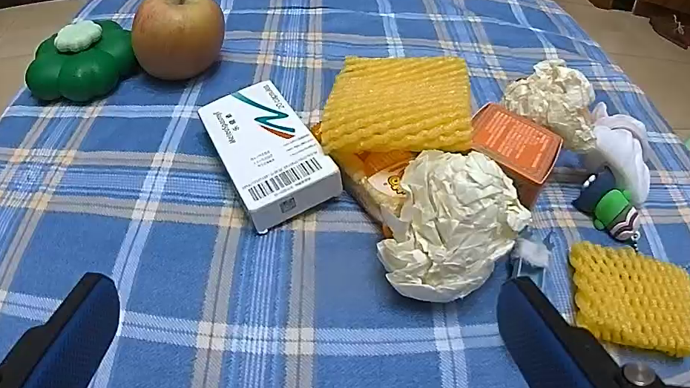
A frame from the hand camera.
Input: What's the z-distance of the counter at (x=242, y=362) from the camera, in cm?
Output: 17.3 cm
Input: The orange packet or the crumpled paper ball, which one's closer?
Output: The crumpled paper ball
Input: What's the range from the camera to the white box at (x=270, y=156), in cm?
Output: 23.5 cm
Input: The crumpled paper ball: how wide, in cm?
Output: 6.9 cm
Input: Given the white cloth and the apple, return the one closer to the camera.
Output: The white cloth
Input: the depth at the orange box at (x=517, y=143), in cm?
Output: 21.6 cm
Input: I want to know how far the small green toy is from the camera. Measure in cm.
Output: 22.1 cm
